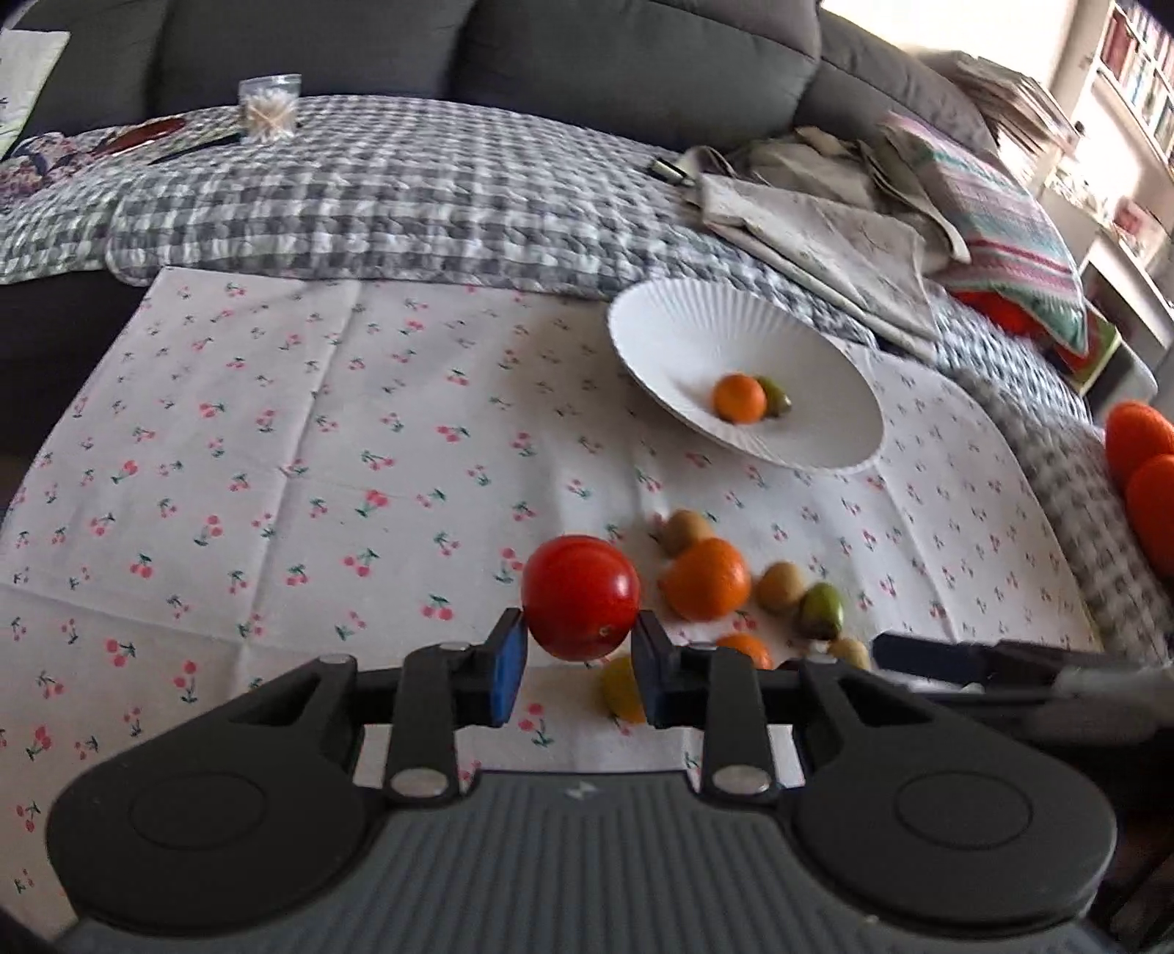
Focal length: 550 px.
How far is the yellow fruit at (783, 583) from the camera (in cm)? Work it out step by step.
Real size ~ 2.8 cm
Edge pixels: (766, 610), (796, 565)
Size in pixels = sqrt((796 - 766)**2 + (610 - 565)**2) = 54 px
Depth = focal length * real size / size in pixels = 550 * 2.8 / 54 = 28.5 cm
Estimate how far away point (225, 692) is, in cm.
18.3
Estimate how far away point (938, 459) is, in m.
0.412
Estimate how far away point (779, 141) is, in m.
0.718
